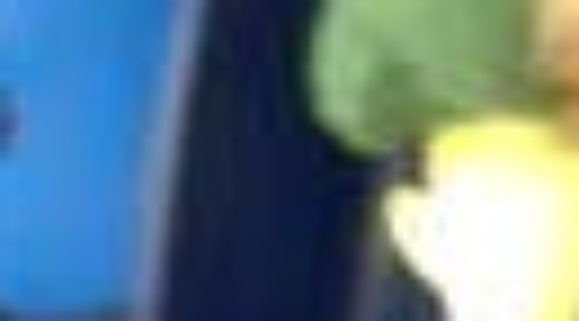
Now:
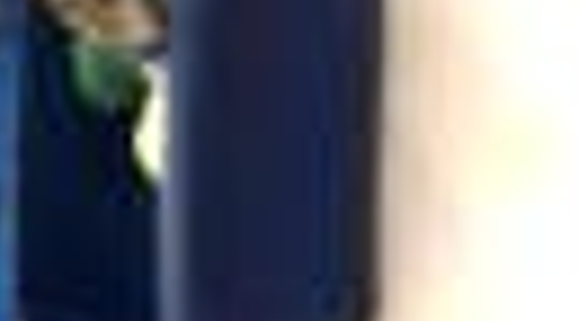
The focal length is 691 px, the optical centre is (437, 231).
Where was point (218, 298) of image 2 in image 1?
moved
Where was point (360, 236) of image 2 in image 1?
out of view
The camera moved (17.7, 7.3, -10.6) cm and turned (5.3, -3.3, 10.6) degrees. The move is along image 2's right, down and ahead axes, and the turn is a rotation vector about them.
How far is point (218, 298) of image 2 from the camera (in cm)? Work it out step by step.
In image 1: it moved, so can't triangulate
Depth by eye ≈ 22.3 cm
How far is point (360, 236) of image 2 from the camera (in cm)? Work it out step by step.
In image 1: out of view, so can't triangulate
Depth by eye ≈ 25.9 cm
